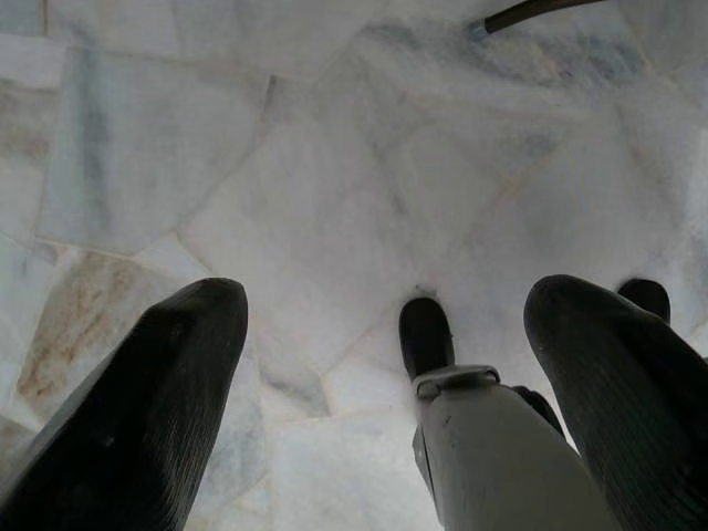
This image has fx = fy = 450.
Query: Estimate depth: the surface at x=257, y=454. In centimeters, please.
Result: 68.6 cm
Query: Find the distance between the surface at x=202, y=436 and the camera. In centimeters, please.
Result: 7.8 cm
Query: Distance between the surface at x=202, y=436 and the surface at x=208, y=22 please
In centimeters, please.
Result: 76.6 cm
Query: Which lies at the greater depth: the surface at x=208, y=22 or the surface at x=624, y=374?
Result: the surface at x=208, y=22
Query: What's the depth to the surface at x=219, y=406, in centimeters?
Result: 8.9 cm
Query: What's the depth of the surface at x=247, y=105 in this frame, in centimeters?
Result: 68.4 cm
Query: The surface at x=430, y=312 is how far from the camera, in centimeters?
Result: 64.7 cm
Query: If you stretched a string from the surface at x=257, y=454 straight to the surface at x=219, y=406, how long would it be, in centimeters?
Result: 66.3 cm
